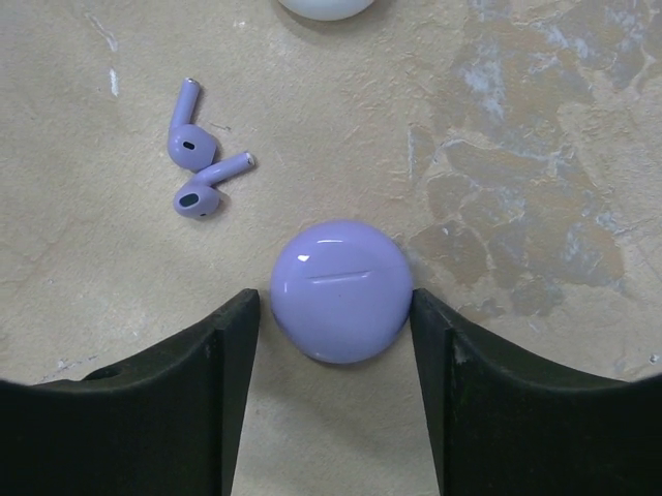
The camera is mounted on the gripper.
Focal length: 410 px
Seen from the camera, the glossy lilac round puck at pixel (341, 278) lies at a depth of 0.13 m.
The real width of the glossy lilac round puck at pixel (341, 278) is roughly 0.05 m.
